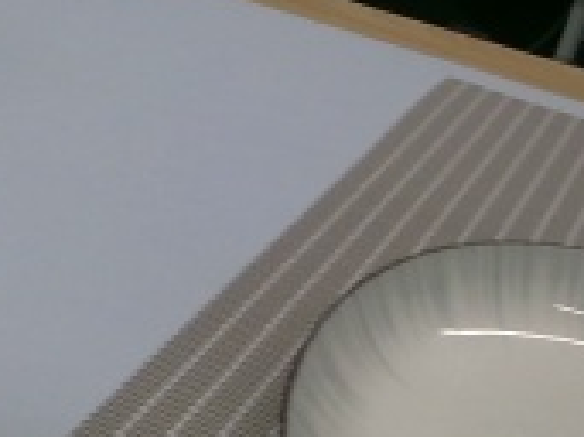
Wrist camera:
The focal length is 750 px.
From the lens, the spot at pixel (486, 141) is about 15.2in away.
Of the spot at pixel (22, 418) and the spot at pixel (93, 196), nearest the camera position is the spot at pixel (22, 418).
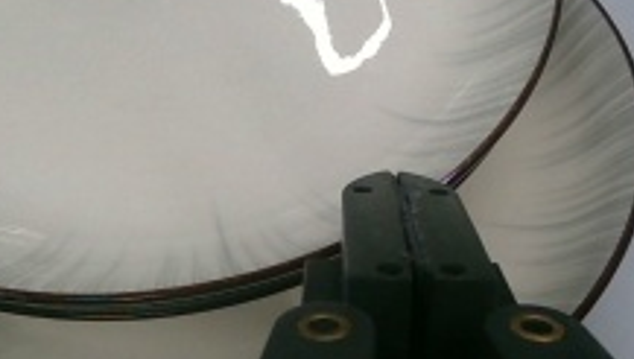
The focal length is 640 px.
From the lens, the spot at pixel (188, 62) is about 7.1in away.
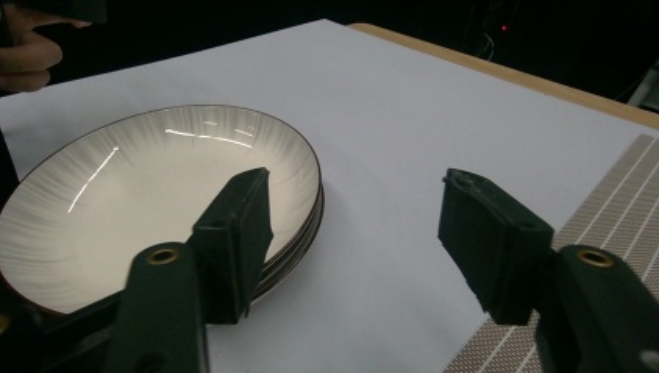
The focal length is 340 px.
From the lens, the spot at pixel (356, 236) is about 9.3in away.
